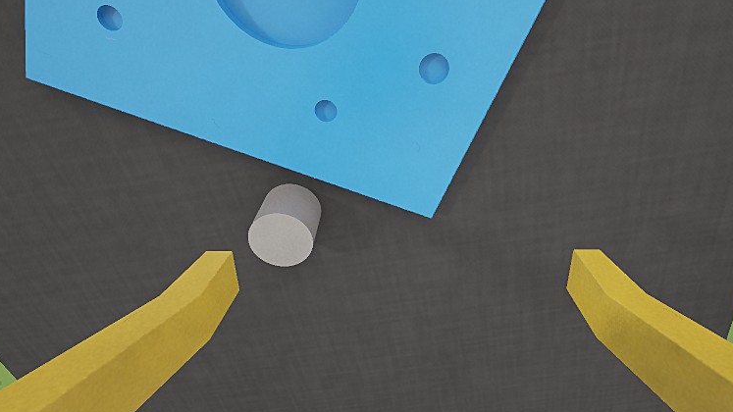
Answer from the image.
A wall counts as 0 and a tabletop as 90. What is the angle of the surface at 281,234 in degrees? 90°
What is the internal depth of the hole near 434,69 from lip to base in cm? 0.3 centimeters
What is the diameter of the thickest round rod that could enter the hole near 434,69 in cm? 1.0 centimeters
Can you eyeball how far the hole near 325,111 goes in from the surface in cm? 0.3 centimeters
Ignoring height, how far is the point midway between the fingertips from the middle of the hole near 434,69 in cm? 4.0 centimeters
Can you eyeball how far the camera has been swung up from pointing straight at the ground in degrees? 30°
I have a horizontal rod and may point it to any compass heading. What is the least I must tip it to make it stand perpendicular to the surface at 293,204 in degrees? 0°
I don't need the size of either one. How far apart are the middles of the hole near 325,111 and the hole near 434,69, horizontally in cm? 3.9 centimeters
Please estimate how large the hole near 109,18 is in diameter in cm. 0.7 centimeters
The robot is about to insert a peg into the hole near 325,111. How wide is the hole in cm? 0.8 centimeters
